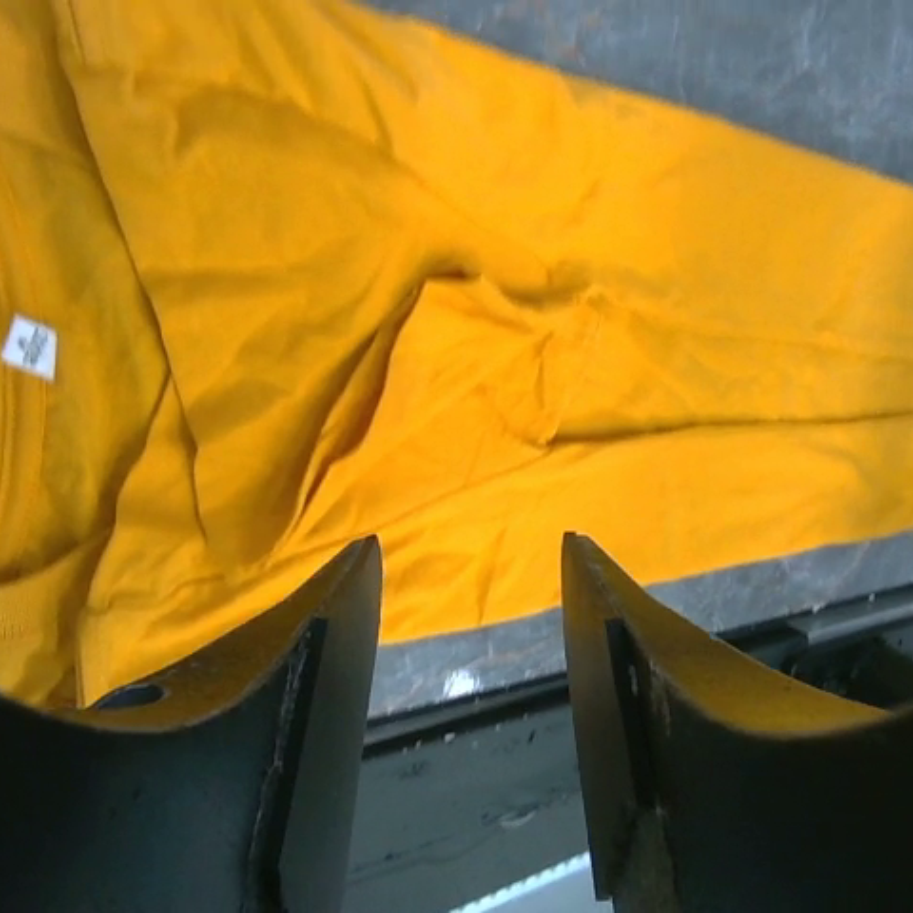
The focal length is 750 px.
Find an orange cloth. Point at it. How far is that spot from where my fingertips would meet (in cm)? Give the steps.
Where the fingertips would meet: pixel (468, 553), depth ≈ 14.9 cm
Orange cloth: pixel (366, 271), depth ≈ 26.7 cm
Ahead = object depth - fingertip depth = 26.7 - 14.9 = 11.8 cm
Right of the fingertips ≈ -3.8 cm
Down from the fingertips ≈ -8.6 cm
Distance = √(ahead² + right² + down²) = √(11.8² + (-3.8)² + (-8.6)²) = 15.1 cm
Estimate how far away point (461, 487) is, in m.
0.32
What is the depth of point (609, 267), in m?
0.33
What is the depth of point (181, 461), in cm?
25.6
